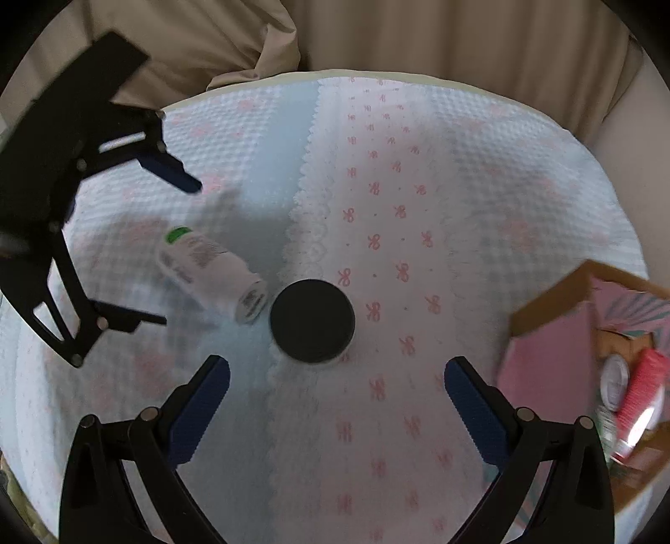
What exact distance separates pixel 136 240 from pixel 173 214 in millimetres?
59

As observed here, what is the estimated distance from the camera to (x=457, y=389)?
0.094 meters

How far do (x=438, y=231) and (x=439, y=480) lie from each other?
0.687 feet

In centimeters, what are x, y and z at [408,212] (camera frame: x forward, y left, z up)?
(22.7, -6.8, 6.8)

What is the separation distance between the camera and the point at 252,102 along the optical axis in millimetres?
339

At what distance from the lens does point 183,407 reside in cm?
6.8

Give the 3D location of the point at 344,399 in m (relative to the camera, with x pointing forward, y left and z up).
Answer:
(0.168, -0.006, -0.080)

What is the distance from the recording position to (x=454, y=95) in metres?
0.326

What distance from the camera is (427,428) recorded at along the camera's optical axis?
15.4 centimetres

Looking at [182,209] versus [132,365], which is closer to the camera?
[132,365]

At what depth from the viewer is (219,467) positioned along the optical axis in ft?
0.476

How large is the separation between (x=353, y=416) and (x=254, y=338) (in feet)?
0.310

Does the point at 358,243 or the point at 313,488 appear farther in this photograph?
the point at 358,243

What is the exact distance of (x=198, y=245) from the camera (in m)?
0.181

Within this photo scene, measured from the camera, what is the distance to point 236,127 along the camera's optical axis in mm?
309

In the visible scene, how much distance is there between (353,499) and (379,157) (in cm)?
32.5

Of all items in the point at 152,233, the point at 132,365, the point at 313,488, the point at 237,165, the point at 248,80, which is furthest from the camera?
the point at 248,80

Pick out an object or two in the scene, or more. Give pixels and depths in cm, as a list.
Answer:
- pink cardboard box (544, 359): 11.6 cm
- round quilted cloth-covered table (481, 176): 24.4 cm
- black-lidded upright jar (312, 320): 15.2 cm
